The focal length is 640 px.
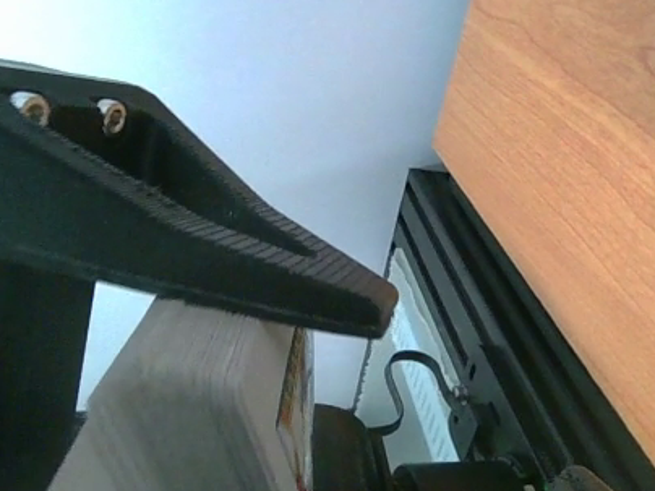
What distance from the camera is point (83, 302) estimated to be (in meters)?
0.150

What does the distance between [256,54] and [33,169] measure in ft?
1.297

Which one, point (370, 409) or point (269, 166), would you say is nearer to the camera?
point (269, 166)

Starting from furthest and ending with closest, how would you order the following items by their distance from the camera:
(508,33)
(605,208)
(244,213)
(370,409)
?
(370,409) → (508,33) → (605,208) → (244,213)

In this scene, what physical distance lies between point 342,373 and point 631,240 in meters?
0.431

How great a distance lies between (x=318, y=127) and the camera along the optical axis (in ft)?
1.624

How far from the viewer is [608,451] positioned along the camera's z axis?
243mm

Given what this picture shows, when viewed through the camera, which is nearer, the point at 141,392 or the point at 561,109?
the point at 141,392

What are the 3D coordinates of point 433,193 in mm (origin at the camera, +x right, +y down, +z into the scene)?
(82, -39, 484)

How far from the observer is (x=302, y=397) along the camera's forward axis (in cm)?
9.6

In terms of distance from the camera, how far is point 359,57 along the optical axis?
0.471 meters

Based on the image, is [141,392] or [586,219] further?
[586,219]

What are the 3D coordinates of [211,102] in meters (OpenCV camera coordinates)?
(-0.084, -0.103, 0.476)

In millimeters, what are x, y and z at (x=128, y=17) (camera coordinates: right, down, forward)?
(-131, -152, 440)

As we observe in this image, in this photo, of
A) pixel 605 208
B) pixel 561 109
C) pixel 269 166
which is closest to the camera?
pixel 605 208

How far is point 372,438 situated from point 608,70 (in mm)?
192

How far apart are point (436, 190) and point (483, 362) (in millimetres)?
183

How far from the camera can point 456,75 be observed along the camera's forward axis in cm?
42.1

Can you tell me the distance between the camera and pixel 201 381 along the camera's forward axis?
7.0cm

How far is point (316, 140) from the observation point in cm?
50.0

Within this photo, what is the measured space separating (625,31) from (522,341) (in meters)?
0.158

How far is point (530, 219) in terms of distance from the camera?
31.0 centimetres

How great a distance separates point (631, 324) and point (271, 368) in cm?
19.0
